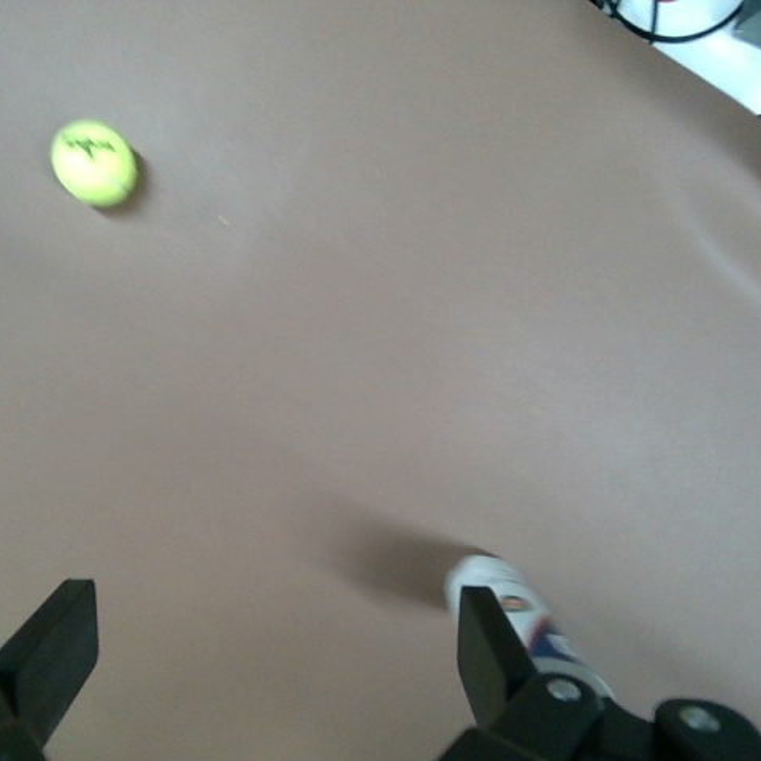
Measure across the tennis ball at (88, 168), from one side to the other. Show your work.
Actual size ≈ 6.6 cm
Edges: (67, 189), (120, 137)
Size in the image = √((120 − 67)² + (189 − 137)²) = 74 px
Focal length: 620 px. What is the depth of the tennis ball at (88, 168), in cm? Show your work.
Distance = focal length × actual size ÷ size in the image = 620 × 6.6 ÷ 74 = 55.3 cm
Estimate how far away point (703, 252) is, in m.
0.592
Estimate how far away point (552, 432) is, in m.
0.617
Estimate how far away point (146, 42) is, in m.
0.572
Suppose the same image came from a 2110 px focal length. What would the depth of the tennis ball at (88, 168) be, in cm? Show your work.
Distance = focal length × actual size ÷ size in the image = 2110 × 6.6 ÷ 74 = 188.2 cm
